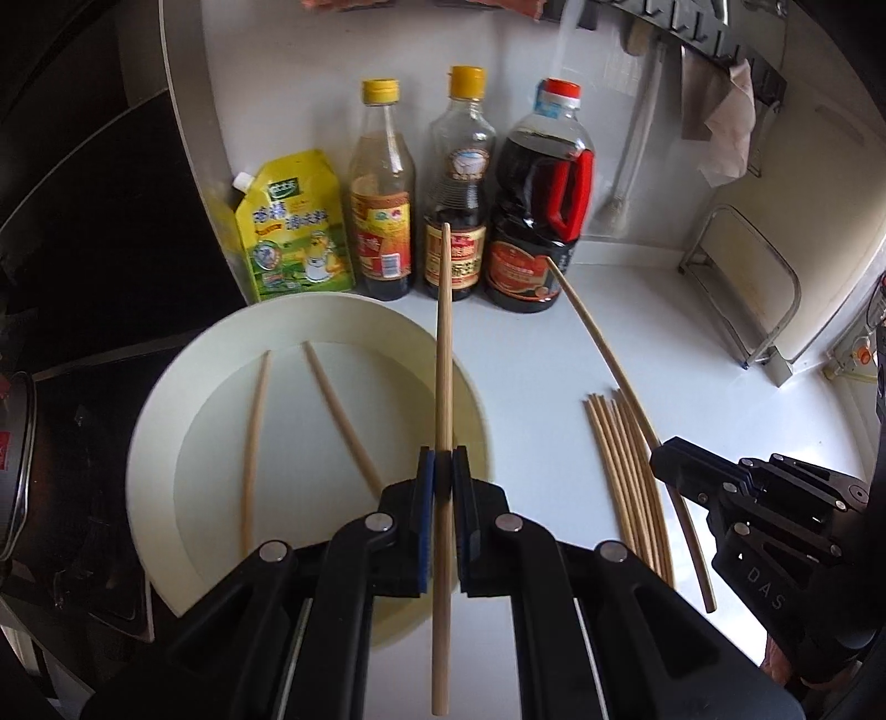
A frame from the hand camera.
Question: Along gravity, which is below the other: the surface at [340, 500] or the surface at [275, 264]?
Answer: the surface at [340, 500]

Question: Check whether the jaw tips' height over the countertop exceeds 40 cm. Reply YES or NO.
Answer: NO

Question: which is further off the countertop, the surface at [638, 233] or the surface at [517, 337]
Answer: the surface at [638, 233]

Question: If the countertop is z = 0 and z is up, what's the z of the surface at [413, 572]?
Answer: 19.5 cm

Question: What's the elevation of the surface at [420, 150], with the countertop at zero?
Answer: 16.7 cm

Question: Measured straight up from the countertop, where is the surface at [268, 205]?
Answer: 12.0 cm

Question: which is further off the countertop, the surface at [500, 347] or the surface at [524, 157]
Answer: the surface at [524, 157]

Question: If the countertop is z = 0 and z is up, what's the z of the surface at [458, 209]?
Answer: 11.7 cm

